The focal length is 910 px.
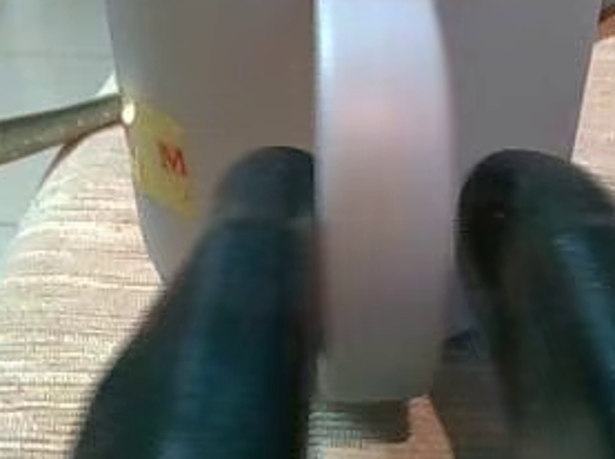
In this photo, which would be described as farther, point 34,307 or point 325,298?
point 34,307

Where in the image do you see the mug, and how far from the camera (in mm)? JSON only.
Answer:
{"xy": [363, 32], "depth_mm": 95}

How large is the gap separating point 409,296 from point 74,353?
79 millimetres

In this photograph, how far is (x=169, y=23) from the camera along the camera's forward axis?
0.128 metres

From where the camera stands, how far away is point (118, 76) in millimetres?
156

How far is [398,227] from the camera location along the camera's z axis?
0.087m

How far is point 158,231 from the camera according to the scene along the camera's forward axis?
0.163 metres

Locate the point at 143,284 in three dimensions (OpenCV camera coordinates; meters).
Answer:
(-0.029, 0.009, 0.164)

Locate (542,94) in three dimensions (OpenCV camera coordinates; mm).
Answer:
(36, -21, 137)

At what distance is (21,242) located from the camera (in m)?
0.176

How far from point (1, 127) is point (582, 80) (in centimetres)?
12.7

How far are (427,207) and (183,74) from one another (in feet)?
0.194

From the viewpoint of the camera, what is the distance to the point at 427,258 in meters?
0.088

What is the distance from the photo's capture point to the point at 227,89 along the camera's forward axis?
0.426 ft

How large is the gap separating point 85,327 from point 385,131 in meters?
0.086

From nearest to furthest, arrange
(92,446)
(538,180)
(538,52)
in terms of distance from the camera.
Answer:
(92,446) < (538,180) < (538,52)

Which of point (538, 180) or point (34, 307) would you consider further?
point (34, 307)

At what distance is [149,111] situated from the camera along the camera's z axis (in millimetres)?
146
